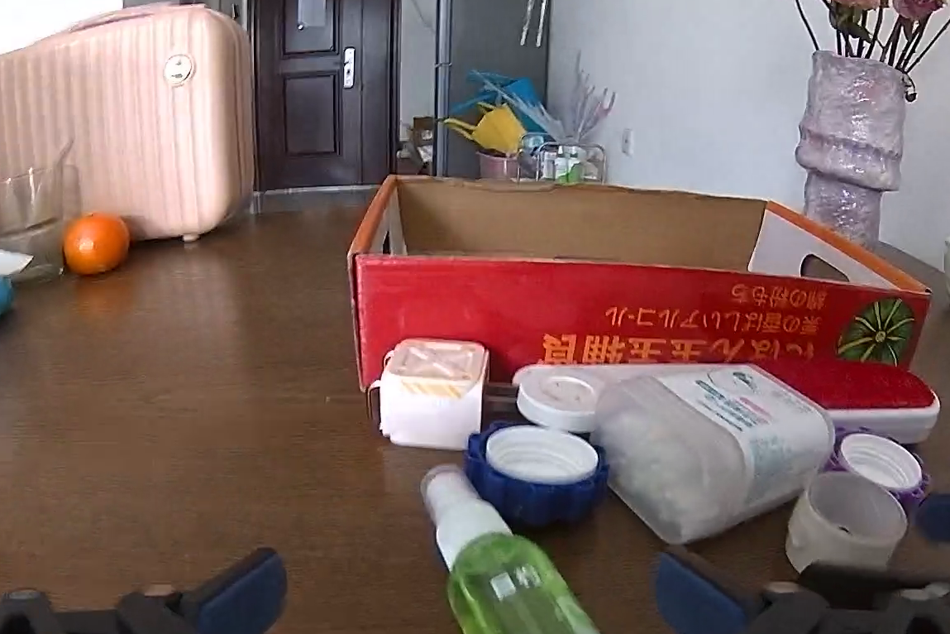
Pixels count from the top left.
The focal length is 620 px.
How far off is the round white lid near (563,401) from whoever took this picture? Roughly 25.2 cm.
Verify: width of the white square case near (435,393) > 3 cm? Yes.
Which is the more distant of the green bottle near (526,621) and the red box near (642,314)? The red box.
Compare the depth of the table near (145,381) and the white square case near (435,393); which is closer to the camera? The white square case.
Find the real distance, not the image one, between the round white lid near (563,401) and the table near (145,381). Roughly 22.5 cm.
